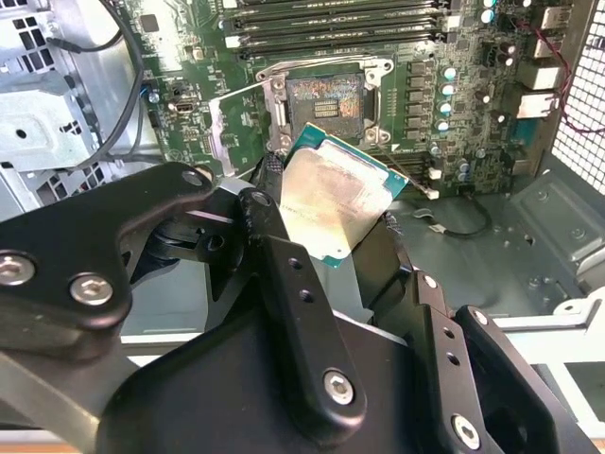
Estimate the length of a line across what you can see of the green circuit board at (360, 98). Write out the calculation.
Real size ~ 27.6 cm
Edges: (149, 98), (504, 98)
Size in the image = 504 - 149 = 355 px
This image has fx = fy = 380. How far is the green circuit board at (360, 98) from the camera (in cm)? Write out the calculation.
Distance from the camera = focal length * real size / size in the image = 380 * 27.6 / 355 = 29.5 cm
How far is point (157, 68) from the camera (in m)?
0.281
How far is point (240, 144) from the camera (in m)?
0.316
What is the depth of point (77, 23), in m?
0.276
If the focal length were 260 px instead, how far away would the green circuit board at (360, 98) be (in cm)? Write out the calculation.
Distance from the camera = focal length * real size / size in the image = 260 * 27.6 / 355 = 20.2 cm
